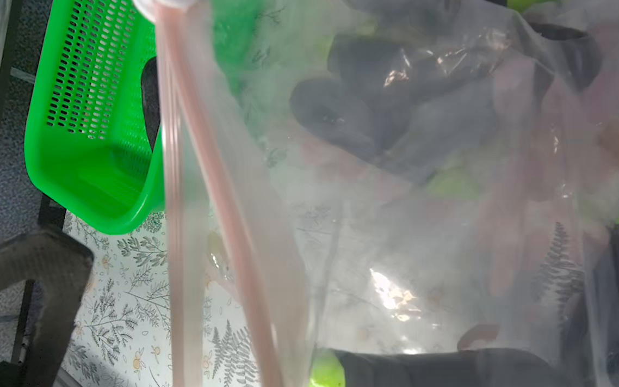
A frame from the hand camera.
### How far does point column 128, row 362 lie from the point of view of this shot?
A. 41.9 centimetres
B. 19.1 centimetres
A. 41.9 centimetres

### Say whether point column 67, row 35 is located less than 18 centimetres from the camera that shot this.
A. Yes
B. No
B. No

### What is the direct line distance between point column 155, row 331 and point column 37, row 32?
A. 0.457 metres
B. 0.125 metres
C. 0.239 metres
A. 0.457 metres

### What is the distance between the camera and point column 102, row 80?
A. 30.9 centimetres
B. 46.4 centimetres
B. 46.4 centimetres

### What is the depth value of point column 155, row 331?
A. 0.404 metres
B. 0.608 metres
A. 0.404 metres

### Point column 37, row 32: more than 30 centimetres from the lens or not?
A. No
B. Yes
B. Yes

